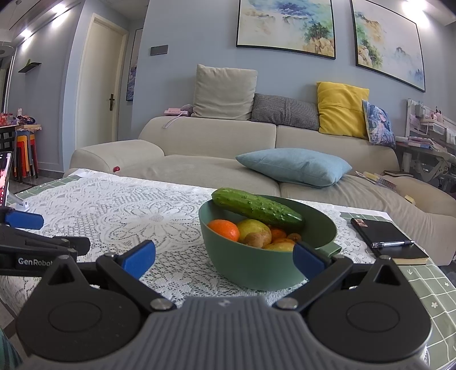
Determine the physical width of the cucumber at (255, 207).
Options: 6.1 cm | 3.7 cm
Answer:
3.7 cm
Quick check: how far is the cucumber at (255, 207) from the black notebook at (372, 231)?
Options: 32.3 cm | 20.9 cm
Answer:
32.3 cm
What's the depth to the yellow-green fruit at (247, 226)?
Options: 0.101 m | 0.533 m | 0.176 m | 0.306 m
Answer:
0.306 m
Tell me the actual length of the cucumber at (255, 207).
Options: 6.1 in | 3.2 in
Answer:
6.1 in
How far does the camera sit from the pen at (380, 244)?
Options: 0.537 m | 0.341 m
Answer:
0.341 m
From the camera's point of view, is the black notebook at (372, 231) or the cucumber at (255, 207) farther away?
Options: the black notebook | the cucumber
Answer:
the black notebook
